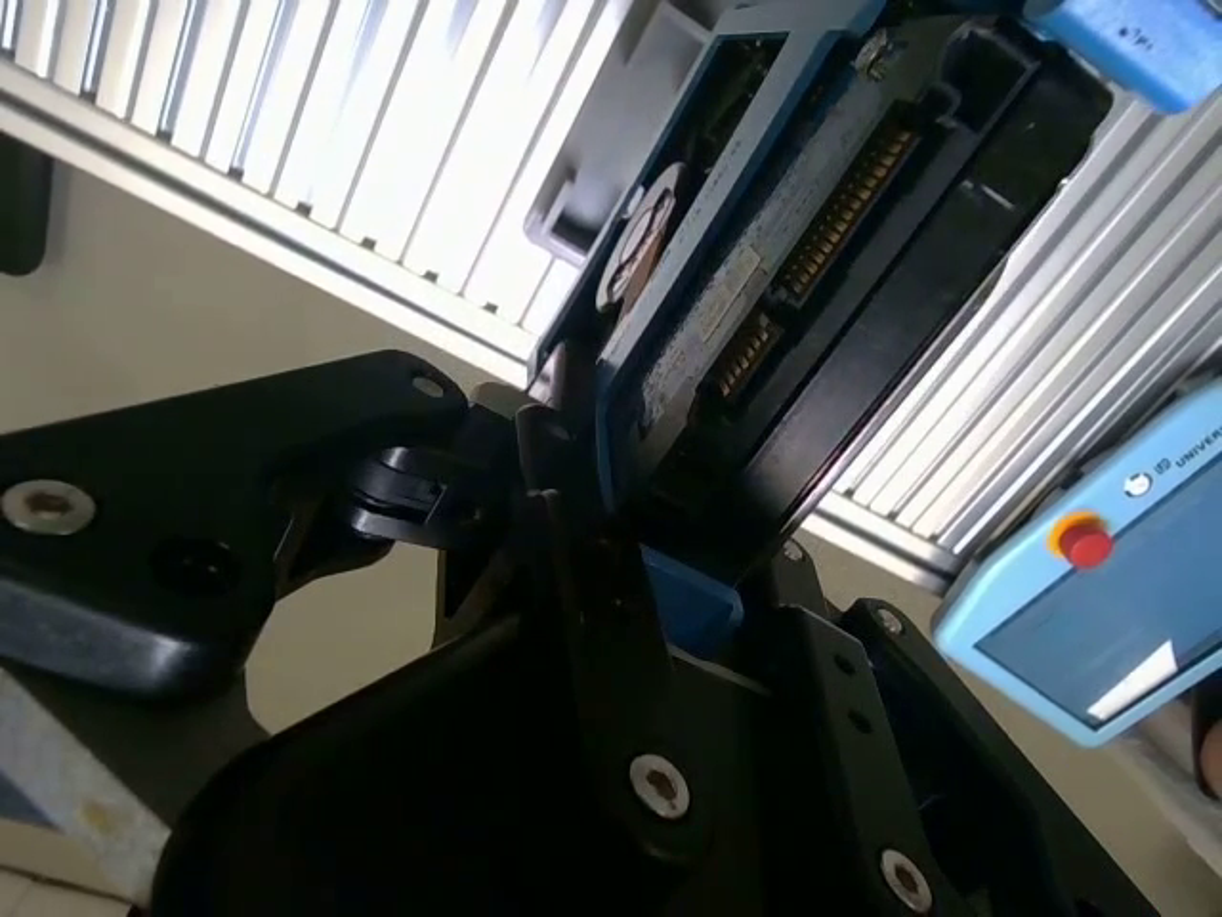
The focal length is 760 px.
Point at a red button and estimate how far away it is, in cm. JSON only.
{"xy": [1083, 543], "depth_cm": 48.0}
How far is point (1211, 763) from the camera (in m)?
0.721
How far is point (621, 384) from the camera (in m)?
0.139
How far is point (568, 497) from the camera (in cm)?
10.4
